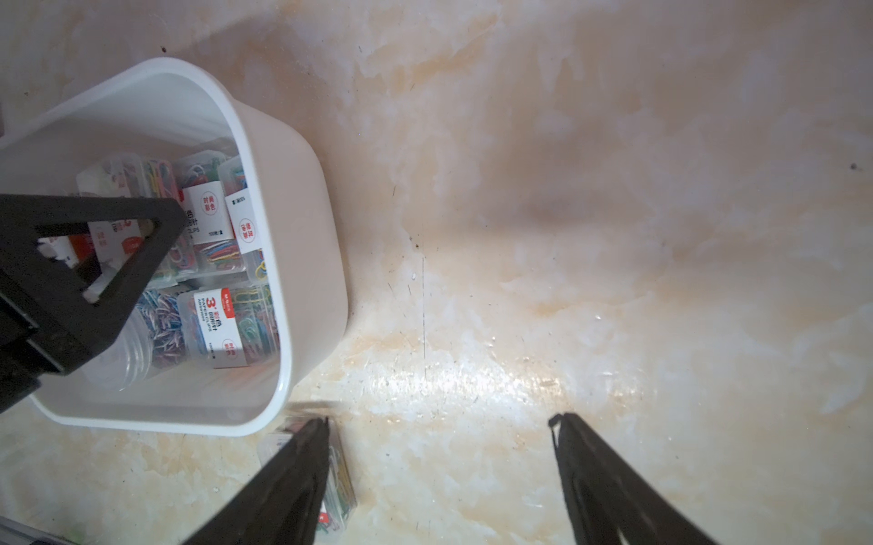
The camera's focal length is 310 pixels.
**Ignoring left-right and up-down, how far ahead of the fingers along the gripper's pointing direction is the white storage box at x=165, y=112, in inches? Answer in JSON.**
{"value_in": 4.5}

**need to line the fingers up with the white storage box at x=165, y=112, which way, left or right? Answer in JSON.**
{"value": "left"}

